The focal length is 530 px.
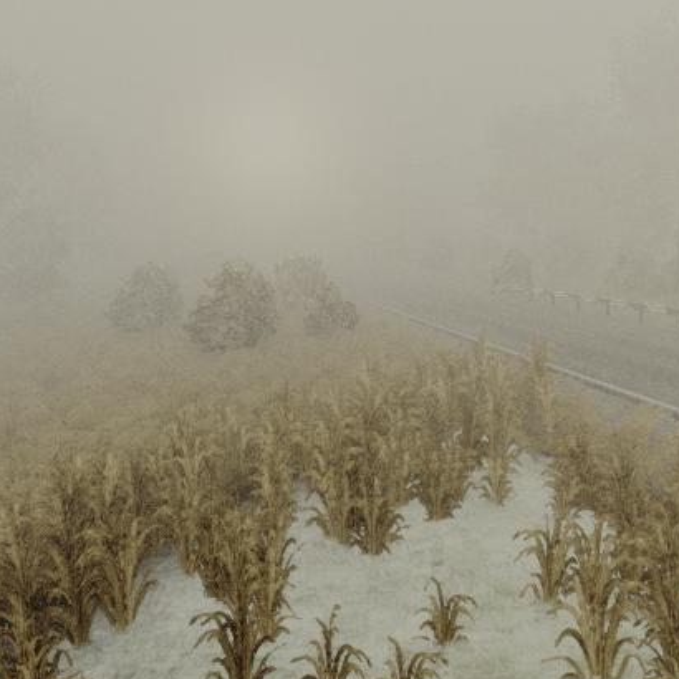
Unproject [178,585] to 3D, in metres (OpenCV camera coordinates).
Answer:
(-2.46, 3.76, 9.07)

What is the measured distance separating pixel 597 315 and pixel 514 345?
7099mm

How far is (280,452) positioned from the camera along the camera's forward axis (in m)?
9.67

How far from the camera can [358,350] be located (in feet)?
69.8

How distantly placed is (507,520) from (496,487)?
651mm

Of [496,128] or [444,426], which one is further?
[496,128]

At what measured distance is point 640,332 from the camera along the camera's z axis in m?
19.9

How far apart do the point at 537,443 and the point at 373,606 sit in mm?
5428

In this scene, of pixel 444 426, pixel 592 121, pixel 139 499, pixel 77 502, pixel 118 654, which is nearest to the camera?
pixel 118 654

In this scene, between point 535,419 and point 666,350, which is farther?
point 666,350

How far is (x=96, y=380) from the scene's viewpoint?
1947cm

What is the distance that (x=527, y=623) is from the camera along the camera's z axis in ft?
26.1

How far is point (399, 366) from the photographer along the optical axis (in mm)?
17458

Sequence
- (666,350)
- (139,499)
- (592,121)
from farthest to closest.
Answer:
1. (592,121)
2. (666,350)
3. (139,499)

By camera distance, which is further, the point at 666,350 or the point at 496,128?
the point at 496,128

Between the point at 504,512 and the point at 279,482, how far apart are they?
4.37 meters

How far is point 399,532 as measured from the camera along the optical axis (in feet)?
33.0

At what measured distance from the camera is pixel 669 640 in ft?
20.6

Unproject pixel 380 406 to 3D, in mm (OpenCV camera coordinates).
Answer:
(937, 1406, 11818)
